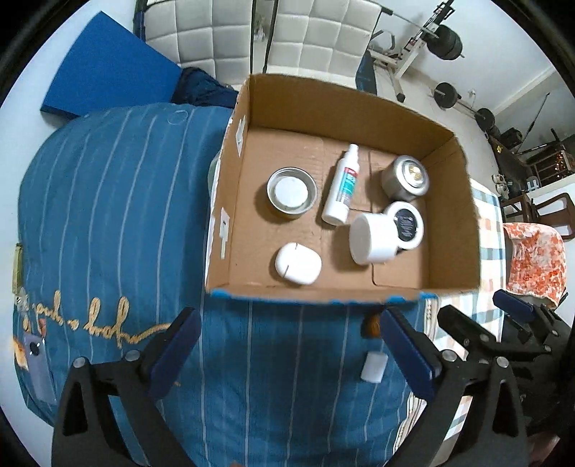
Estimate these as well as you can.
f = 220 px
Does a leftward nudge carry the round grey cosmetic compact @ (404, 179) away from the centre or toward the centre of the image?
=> toward the centre
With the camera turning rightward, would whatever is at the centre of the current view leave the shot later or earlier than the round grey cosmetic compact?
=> earlier
